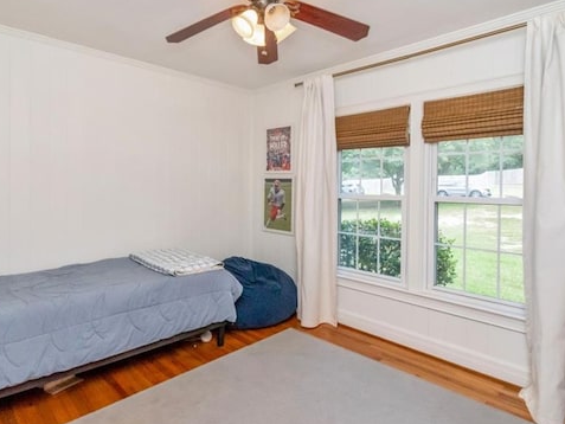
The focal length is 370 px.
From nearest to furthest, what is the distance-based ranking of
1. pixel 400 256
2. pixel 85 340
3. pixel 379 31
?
1. pixel 85 340
2. pixel 379 31
3. pixel 400 256

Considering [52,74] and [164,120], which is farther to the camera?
[164,120]

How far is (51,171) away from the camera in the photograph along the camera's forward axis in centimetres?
276

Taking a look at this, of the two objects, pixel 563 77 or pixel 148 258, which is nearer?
pixel 563 77

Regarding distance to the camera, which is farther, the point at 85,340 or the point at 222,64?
the point at 222,64

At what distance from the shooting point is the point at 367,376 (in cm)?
263

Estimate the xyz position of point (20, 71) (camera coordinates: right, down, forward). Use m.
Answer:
(-1.98, -1.06, 2.56)

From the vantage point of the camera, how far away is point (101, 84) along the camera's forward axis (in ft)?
9.86

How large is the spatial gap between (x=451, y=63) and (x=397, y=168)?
90 cm

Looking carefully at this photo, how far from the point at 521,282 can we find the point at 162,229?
9.67 feet

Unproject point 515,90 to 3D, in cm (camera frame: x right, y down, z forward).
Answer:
(152, -80, 255)

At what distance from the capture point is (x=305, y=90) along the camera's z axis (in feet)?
11.8

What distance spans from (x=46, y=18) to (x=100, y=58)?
2.12ft

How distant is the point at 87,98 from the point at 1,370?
2104mm

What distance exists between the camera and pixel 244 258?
4.11 metres

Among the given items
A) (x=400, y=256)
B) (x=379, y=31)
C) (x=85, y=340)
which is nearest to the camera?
(x=85, y=340)

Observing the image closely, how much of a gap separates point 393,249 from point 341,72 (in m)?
1.65

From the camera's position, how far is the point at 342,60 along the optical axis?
10.8 feet

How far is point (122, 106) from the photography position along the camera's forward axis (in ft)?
10.4

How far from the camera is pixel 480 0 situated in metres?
2.31

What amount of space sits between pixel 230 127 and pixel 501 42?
2.58 meters

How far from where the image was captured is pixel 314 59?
129 inches

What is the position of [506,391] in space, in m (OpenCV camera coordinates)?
(1.43, 1.15, 2.58)
